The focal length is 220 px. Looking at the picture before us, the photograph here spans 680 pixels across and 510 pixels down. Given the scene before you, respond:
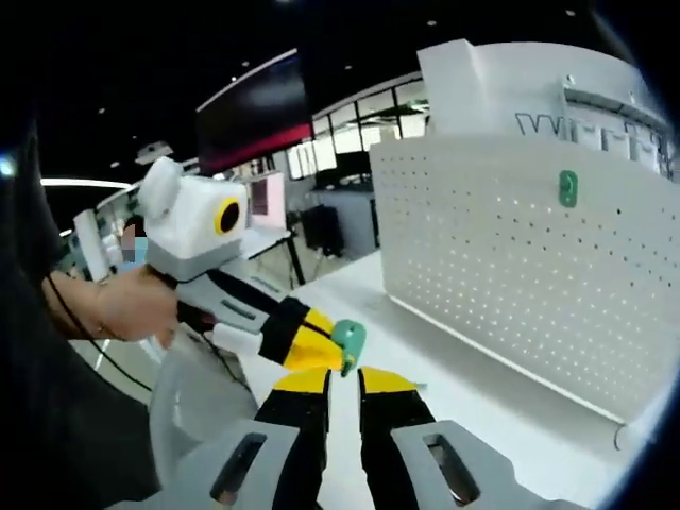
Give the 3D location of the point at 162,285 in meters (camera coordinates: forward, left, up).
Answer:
(0.118, 0.127, -0.015)

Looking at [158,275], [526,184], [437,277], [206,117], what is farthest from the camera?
[206,117]

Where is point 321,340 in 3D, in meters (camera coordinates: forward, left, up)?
(0.144, 0.015, -0.051)

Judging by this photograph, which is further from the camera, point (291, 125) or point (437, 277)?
point (291, 125)

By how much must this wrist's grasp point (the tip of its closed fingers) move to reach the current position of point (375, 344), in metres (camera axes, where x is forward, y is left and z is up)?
(0.305, -0.052, -0.109)

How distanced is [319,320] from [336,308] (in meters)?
0.407

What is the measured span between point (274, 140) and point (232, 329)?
682 millimetres

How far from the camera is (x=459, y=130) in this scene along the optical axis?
199.9 centimetres

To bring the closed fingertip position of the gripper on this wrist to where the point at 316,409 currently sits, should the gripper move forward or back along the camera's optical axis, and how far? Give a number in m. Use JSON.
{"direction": "back", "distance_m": 0.063}

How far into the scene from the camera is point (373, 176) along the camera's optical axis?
44.5 cm

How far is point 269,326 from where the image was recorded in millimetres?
133

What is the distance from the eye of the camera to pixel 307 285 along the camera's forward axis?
0.685 metres

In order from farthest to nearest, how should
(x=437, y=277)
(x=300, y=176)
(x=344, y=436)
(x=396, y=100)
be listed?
(x=300, y=176), (x=396, y=100), (x=437, y=277), (x=344, y=436)

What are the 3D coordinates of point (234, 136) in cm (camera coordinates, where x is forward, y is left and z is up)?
(66.0, 40.4, 46.6)

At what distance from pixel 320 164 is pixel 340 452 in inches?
231.59

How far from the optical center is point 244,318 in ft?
0.420

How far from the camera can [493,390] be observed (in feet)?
0.886

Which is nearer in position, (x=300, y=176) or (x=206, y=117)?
(x=206, y=117)

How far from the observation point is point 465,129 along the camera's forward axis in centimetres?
193.3

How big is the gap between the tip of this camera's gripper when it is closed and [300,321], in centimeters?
5.1

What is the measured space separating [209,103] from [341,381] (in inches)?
41.46

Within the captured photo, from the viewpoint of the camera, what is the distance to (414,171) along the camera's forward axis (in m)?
0.352

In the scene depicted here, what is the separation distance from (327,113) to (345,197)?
11.213 feet

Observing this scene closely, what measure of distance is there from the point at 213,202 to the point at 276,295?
8.4 centimetres

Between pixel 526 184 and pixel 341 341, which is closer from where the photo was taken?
pixel 341 341

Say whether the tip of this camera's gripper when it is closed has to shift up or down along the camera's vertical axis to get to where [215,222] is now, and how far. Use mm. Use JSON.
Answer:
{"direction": "up", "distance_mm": 81}

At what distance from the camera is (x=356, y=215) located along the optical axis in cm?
246.4
